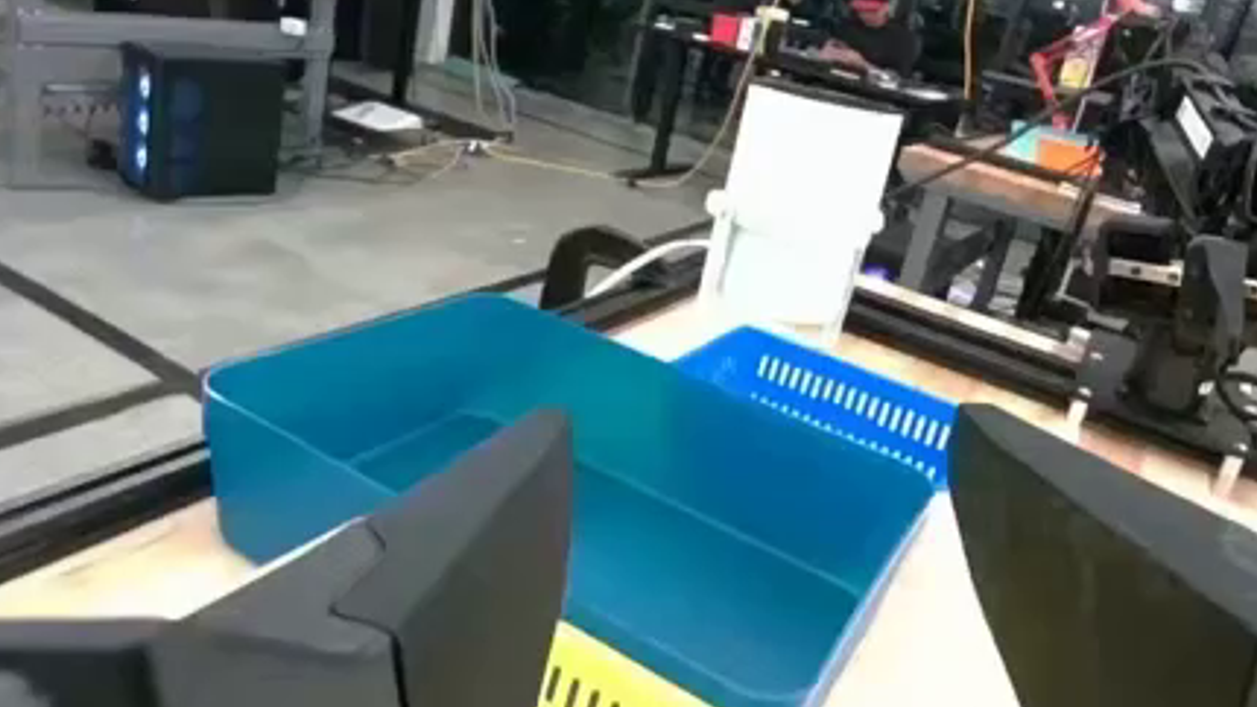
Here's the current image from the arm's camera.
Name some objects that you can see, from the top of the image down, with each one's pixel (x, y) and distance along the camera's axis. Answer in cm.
1. black computer tower: [194, 121], 298.7 cm
2. wooden workbench: [1036, 197], 196.4 cm
3. blue plastic basket: [849, 401], 56.1 cm

